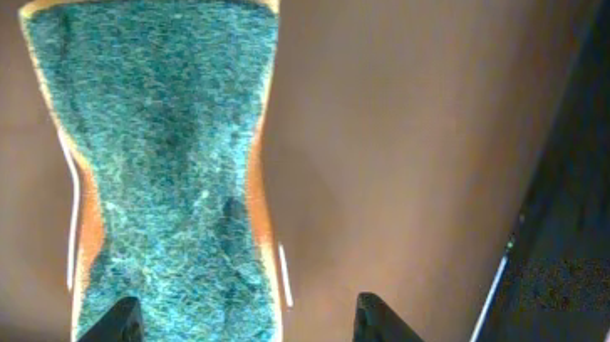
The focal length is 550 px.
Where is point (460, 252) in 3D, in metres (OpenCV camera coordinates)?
(0.046, 0.024, 0.169)

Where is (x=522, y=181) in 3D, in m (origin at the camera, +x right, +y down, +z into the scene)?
(0.062, 0.003, 0.164)

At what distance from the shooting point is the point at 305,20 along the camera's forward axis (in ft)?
0.45

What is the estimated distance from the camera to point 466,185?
162mm

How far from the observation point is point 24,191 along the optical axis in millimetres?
138

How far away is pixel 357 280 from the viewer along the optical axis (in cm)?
16.7

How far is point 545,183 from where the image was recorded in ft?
0.53

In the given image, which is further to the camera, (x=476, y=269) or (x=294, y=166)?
(x=476, y=269)

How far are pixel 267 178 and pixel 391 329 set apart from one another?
0.07 meters

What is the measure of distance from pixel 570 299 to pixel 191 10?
0.398 feet

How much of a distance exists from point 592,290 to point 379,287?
0.181 ft

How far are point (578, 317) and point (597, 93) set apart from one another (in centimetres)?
5.8

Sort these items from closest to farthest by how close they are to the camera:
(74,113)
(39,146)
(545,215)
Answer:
(74,113), (39,146), (545,215)

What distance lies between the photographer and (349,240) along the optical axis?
0.16 metres

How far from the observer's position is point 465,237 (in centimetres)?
16.8

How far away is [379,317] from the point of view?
0.09m

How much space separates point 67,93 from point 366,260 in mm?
98

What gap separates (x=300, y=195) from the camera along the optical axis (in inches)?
6.05

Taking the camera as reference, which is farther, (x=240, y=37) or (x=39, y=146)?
(x=39, y=146)

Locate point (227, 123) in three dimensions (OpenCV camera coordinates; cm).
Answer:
(-1.7, -1.0, 11.5)

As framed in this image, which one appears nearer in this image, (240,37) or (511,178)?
(240,37)

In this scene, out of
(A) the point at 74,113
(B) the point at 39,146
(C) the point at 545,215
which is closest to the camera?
(A) the point at 74,113
